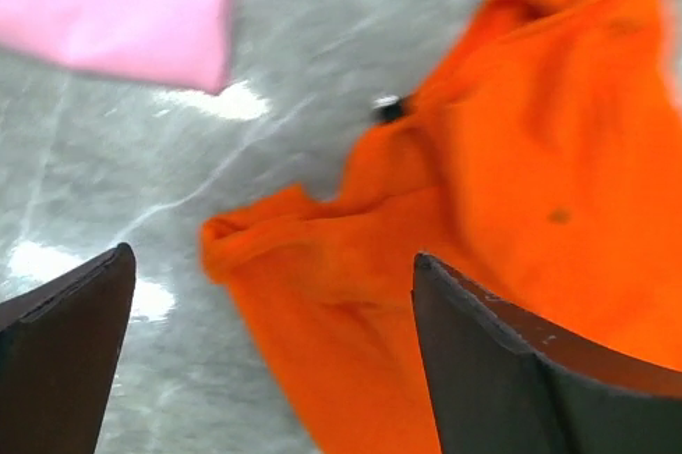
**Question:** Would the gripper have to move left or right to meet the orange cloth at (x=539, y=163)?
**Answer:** Right

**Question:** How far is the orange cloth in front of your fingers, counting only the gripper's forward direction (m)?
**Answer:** 0.095m

